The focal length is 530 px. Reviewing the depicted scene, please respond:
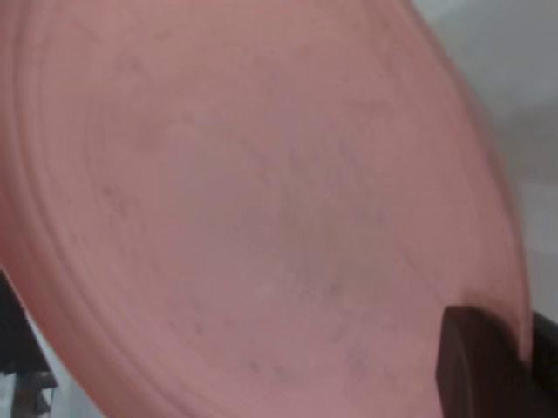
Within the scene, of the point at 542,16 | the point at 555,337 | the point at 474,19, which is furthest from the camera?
the point at 474,19

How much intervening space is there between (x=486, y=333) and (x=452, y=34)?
0.142 meters

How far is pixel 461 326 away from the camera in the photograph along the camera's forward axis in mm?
112

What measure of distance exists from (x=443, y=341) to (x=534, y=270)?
0.076 m

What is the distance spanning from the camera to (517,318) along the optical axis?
11.6 centimetres

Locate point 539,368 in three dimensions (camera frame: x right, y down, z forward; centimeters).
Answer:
(5.4, 3.2, 11.0)

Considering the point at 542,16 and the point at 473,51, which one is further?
the point at 473,51

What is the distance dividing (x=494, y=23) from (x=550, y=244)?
3.27 inches

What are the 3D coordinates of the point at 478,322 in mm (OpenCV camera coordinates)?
(43, 23, 113)

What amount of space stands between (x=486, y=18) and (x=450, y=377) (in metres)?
0.144

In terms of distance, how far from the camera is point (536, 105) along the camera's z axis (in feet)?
0.595

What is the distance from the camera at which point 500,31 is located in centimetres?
19.4

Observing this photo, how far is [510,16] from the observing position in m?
0.191

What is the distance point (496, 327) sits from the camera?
113mm

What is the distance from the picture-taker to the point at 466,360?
100 millimetres

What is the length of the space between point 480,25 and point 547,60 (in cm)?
3.2

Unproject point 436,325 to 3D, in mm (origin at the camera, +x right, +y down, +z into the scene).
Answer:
(42, 29, 138)

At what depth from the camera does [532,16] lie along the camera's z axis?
18.5cm

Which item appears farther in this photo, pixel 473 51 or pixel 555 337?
pixel 473 51

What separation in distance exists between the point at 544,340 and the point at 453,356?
1.8 centimetres

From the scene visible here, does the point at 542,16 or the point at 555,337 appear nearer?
the point at 555,337

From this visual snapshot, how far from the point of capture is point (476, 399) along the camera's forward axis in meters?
0.087

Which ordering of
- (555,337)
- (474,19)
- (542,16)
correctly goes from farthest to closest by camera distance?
(474,19)
(542,16)
(555,337)
